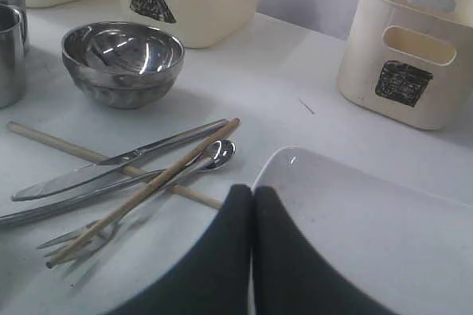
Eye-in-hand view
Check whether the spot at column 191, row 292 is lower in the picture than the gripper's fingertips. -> yes
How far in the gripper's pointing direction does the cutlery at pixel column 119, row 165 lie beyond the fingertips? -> roughly 8.4 in
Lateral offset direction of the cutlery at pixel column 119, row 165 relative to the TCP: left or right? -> left
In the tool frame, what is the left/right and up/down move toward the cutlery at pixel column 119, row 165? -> 4.6 in to the left, 4.0 in down
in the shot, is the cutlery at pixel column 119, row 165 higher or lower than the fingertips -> higher
